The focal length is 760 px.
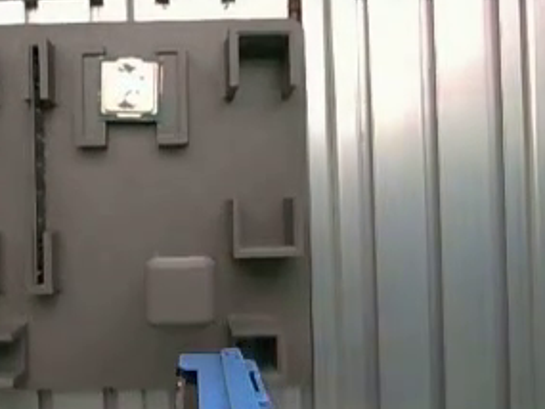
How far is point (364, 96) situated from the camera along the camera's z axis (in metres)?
0.473

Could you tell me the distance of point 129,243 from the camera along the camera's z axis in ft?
1.453

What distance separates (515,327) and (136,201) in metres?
0.243

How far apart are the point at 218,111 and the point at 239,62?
0.033m

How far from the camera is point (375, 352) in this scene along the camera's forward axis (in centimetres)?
46.8

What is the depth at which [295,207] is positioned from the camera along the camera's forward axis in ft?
1.407

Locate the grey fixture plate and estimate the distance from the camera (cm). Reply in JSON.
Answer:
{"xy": [132, 220], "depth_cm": 44.3}

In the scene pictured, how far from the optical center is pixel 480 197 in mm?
476

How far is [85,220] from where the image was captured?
440 millimetres

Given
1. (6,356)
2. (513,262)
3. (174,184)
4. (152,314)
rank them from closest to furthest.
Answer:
(152,314)
(6,356)
(174,184)
(513,262)

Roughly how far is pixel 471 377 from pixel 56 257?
0.262 meters

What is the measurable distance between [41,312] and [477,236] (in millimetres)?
267

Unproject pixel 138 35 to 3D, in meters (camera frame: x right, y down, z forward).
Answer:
(-0.080, -0.100, 0.445)

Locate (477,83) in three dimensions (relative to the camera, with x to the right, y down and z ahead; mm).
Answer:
(123, -73, 477)

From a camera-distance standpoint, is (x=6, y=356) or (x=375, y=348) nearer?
(x=6, y=356)

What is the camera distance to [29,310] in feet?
1.426

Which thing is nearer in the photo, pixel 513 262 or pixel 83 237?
pixel 83 237

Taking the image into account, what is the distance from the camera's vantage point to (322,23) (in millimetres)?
468
